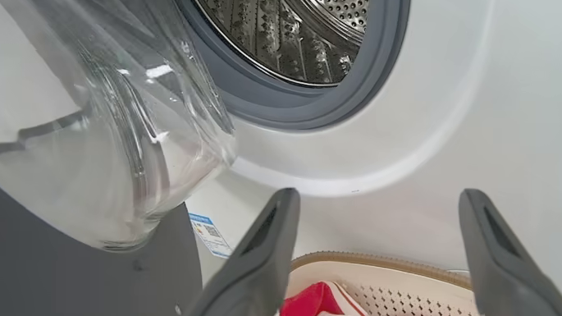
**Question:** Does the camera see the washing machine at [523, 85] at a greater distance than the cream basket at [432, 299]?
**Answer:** no

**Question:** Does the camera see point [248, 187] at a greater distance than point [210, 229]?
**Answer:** no

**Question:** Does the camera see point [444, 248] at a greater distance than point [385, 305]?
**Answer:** no

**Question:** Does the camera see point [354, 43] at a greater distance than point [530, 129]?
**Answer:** yes

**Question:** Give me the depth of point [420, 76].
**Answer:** about 323 mm

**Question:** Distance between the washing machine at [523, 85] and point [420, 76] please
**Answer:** about 87 mm

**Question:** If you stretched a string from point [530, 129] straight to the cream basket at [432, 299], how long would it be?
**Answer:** about 249 mm

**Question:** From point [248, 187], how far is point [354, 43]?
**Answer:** about 339 mm

